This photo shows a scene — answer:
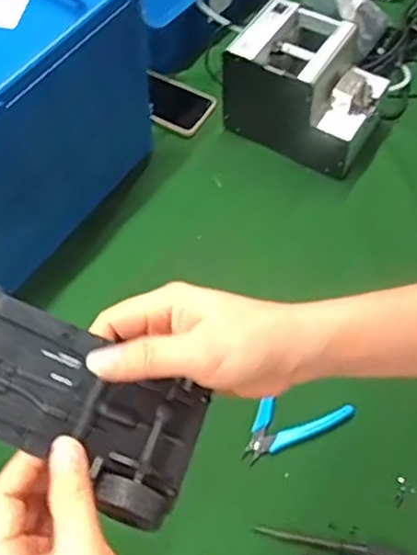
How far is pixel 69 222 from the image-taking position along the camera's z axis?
2.289 ft

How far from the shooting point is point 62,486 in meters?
0.312

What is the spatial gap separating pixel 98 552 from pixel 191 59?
73.1 cm

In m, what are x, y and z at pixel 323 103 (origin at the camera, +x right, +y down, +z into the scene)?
(0.144, -0.218, 0.755)

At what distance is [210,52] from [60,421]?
675 mm

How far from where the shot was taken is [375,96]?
769 mm

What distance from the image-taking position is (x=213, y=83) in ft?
2.889

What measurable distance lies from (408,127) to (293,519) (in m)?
0.538

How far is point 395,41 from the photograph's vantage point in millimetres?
944

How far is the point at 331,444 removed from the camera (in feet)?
2.087

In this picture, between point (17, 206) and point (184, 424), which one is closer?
point (184, 424)

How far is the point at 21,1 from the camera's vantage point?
555 millimetres

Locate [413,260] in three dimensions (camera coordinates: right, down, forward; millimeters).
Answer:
(300, -27, 912)

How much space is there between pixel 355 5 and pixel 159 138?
36.2 cm

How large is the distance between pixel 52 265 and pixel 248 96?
349 mm

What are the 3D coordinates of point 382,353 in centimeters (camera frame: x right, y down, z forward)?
(10.0, 4.3, 36.4)

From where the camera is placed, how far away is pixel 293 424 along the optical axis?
0.642m

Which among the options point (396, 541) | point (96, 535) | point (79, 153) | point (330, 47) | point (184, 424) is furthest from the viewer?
point (330, 47)

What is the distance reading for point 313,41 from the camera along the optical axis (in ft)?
2.627

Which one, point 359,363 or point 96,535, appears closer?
point 96,535

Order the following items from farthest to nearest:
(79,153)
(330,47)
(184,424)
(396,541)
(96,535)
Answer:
(330,47), (79,153), (396,541), (184,424), (96,535)

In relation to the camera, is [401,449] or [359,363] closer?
[359,363]

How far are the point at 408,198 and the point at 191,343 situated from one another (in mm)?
630
